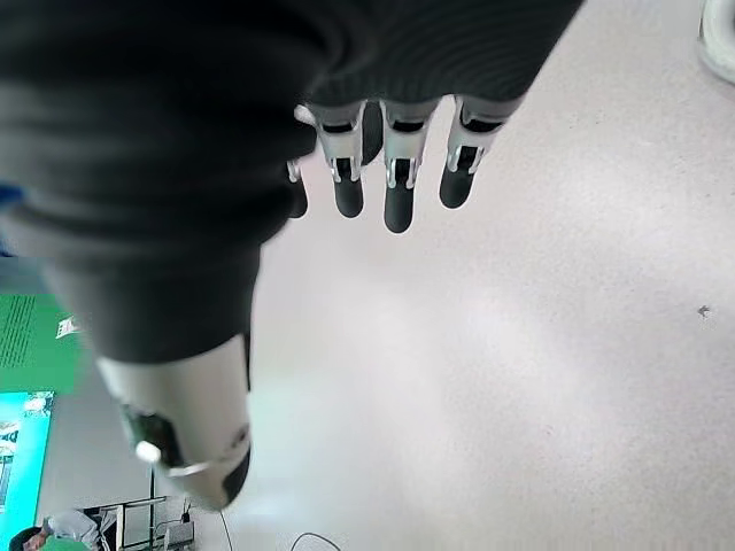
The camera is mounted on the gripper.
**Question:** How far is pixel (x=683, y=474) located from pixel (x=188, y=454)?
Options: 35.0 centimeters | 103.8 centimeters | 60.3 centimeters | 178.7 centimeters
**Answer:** 60.3 centimeters

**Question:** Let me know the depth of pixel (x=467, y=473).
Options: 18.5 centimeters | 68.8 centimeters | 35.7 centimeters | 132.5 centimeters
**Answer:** 68.8 centimeters

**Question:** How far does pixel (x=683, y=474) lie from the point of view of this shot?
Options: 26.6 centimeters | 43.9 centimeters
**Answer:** 43.9 centimeters

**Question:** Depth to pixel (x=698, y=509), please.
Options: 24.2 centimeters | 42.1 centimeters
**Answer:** 42.1 centimeters

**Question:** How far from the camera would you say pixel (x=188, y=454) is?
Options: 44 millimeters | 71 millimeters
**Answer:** 71 millimeters

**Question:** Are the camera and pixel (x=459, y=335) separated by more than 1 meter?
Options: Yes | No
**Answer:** No

